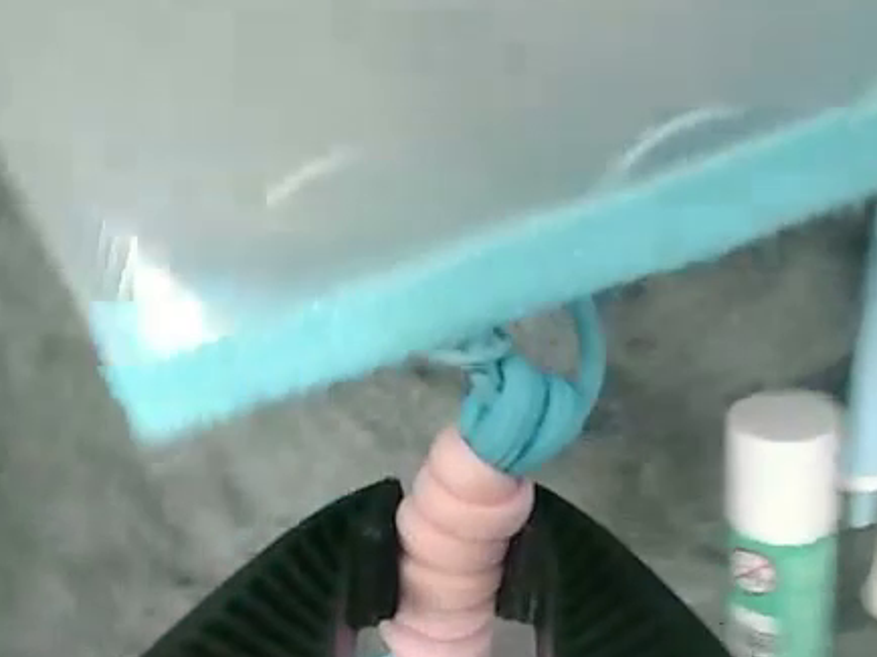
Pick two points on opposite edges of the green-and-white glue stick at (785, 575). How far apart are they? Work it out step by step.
True span ≈ 2.2 cm
Edges: (730, 575), (835, 575)
Span in the image = 835 − 730 = 105 px
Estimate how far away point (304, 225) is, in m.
0.157
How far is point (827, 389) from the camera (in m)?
0.171
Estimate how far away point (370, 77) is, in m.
0.144
